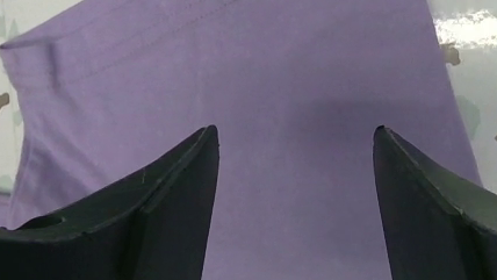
How far do the arm's fingertips sit from the lavender fabric located at column 282, row 33, in m? Just the number.
0.057

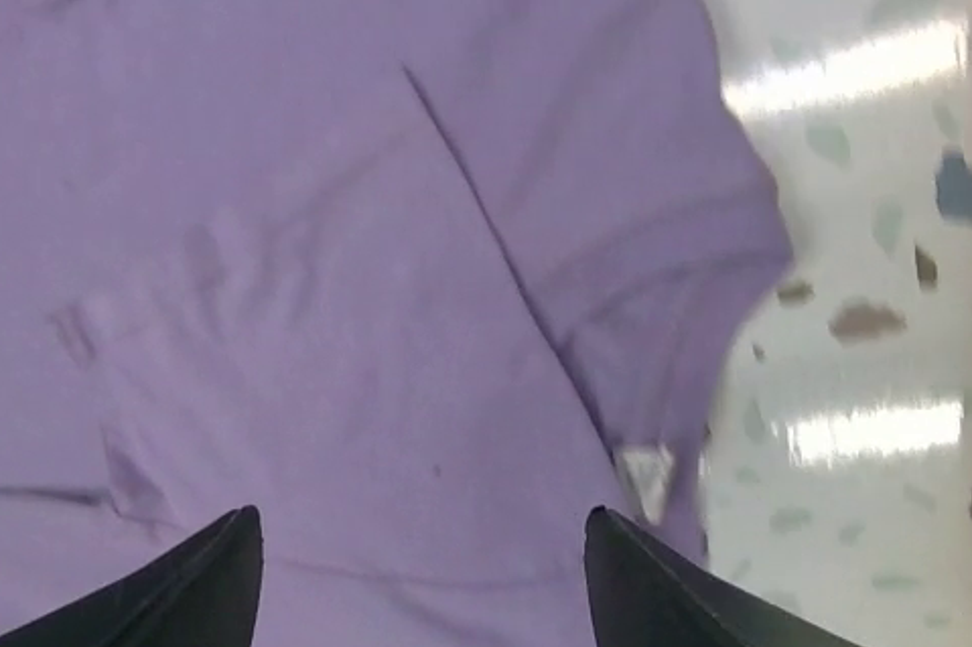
How far do the arm's fingertips sit from the lavender fabric located at column 392, row 226, in m? Just the number.
0.164

